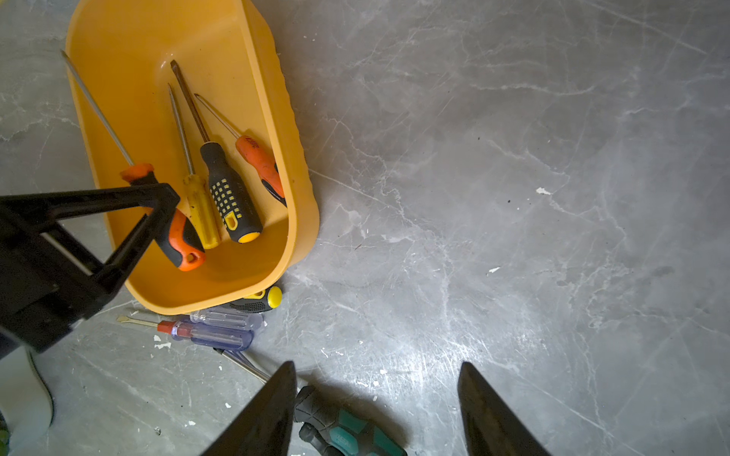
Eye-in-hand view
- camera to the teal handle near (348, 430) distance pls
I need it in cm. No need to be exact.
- That's 22 cm.
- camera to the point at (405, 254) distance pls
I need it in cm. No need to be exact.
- That's 23 cm.
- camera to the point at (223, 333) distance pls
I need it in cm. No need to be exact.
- That's 25 cm.
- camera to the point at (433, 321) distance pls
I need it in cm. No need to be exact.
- That's 22 cm.
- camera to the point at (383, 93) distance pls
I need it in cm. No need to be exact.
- That's 22 cm.
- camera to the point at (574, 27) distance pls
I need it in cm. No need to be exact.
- That's 19 cm.
